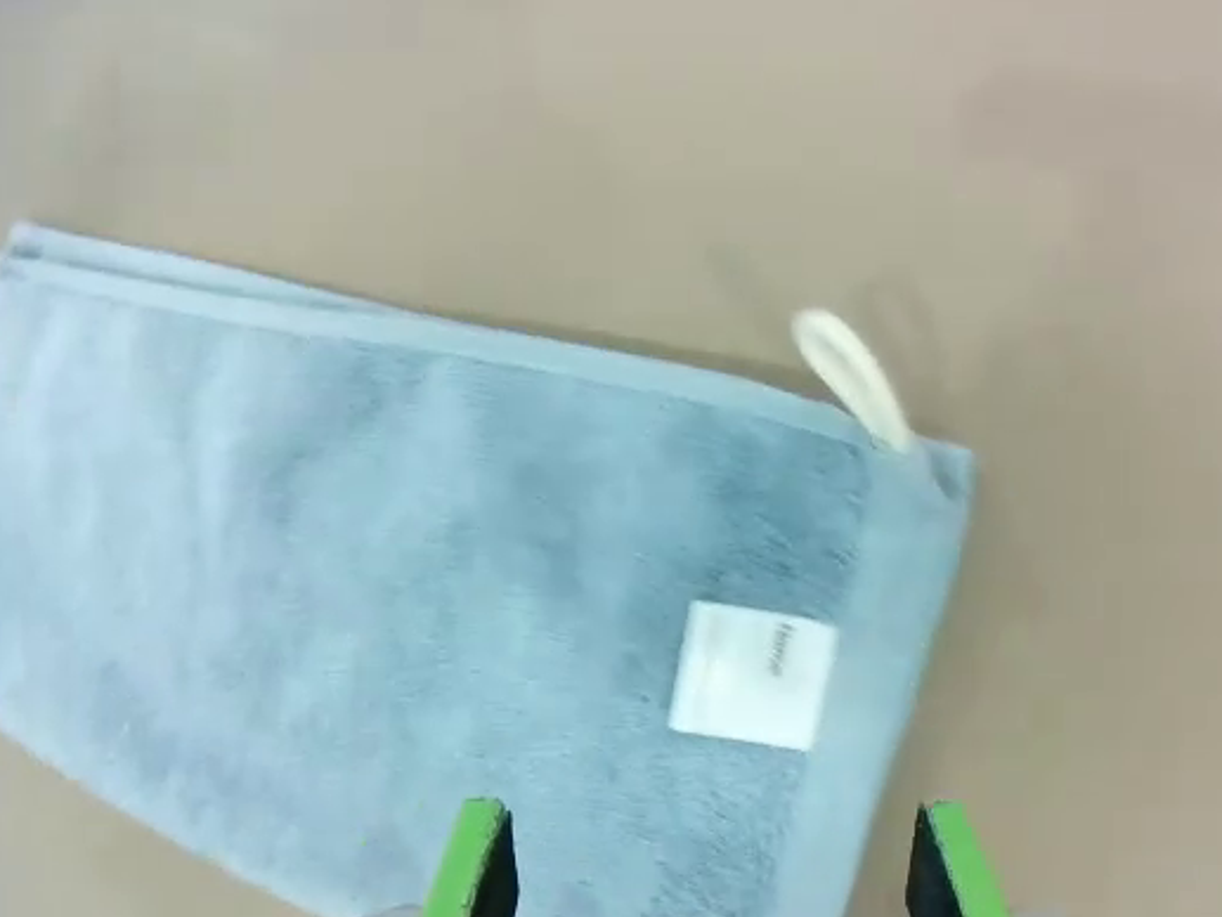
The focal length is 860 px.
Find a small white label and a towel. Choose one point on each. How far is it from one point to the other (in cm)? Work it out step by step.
Small white label: pixel (755, 667), depth ≈ 20.4 cm
Towel: pixel (334, 568), depth ≈ 21.4 cm
Offset across the image ≈ 11.5 cm
Depth offset = 21.4 − 20.4 = 1.0 cm
Straight-line distance = √(offset across the image² + depth offset²) = √(11.5² + 1.0²) = 11.5 cm
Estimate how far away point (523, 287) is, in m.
0.203
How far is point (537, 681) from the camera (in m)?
0.210
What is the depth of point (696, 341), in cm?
19.9
